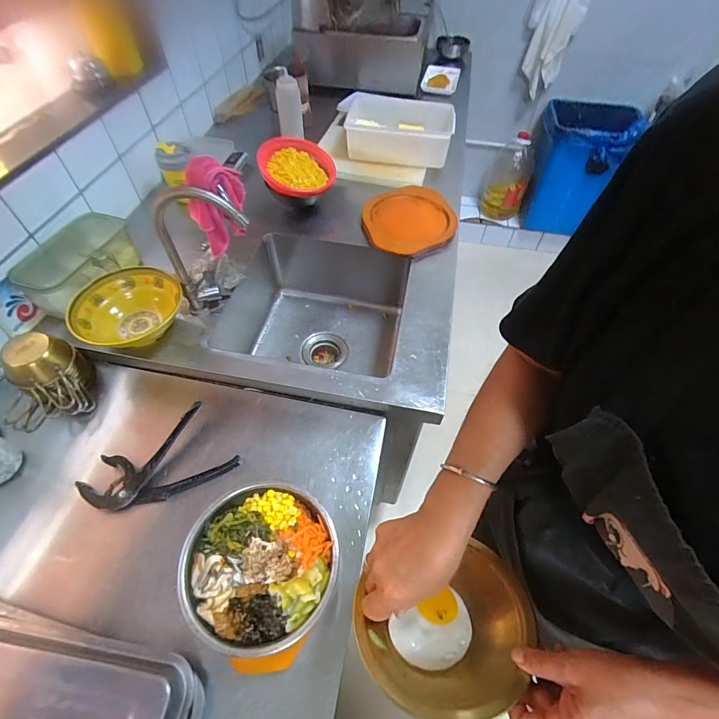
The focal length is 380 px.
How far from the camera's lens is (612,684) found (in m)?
0.291

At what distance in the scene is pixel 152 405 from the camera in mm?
684

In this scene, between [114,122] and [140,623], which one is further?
[114,122]

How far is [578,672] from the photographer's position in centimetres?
30.5

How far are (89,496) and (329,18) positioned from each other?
171.5 centimetres

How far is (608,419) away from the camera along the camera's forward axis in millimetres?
254

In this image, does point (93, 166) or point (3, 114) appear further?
point (3, 114)

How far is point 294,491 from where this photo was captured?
0.522 metres

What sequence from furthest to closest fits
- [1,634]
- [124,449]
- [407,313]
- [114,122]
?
[114,122] → [407,313] → [124,449] → [1,634]

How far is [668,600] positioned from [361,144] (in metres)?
1.097

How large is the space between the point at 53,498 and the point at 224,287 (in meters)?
0.490

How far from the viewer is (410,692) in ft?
1.129

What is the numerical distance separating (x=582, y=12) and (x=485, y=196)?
73.6 centimetres

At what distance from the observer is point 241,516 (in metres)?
0.509

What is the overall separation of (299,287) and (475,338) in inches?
44.58

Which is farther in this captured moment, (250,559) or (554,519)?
(250,559)

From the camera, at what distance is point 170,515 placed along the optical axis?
56.8 centimetres

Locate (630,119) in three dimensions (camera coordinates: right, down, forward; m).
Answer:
(1.301, -1.154, 1.848)

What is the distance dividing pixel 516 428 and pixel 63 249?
0.868 metres

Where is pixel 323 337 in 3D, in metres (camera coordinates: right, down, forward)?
(-0.092, -0.055, 0.977)

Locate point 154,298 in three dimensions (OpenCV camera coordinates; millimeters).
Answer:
(-395, -117, 743)

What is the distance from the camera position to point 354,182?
1.019m

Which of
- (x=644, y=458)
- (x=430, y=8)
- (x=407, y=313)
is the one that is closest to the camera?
(x=644, y=458)
